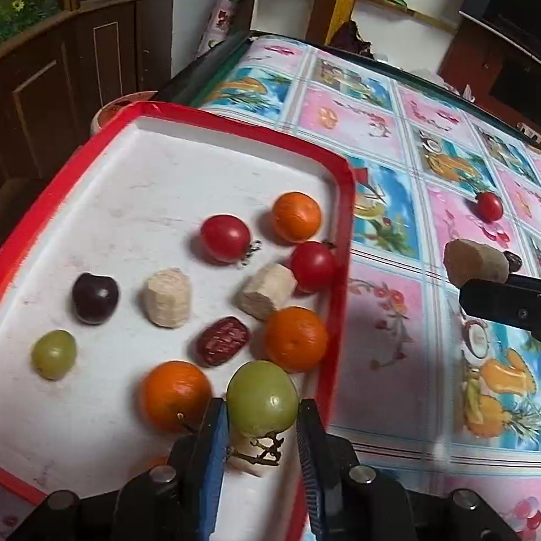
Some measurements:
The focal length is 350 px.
Question: What is the distance between the red date @ 227,335 and the tan chunk @ 168,290, measured point to point? In cm, please.
Answer: 4.0

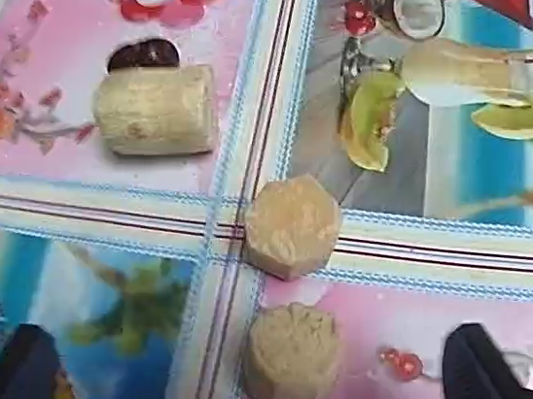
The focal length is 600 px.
Question: What is the distance between the beige chunk @ 293,343 and the tan chunk @ 147,111, measured point to point? In cm, please.
Answer: 8.4

